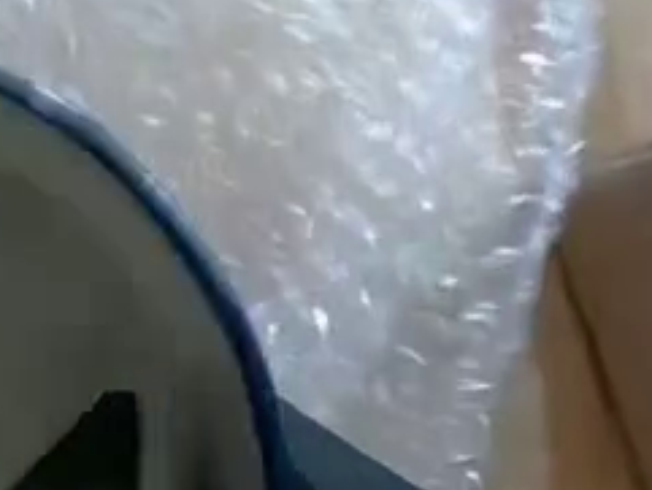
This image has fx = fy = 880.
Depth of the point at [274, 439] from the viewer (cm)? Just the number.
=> 8
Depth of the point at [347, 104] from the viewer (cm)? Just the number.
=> 19
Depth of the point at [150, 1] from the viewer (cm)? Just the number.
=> 17
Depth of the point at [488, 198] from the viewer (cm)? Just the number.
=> 19
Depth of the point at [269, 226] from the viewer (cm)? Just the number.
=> 18
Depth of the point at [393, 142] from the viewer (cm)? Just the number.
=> 19
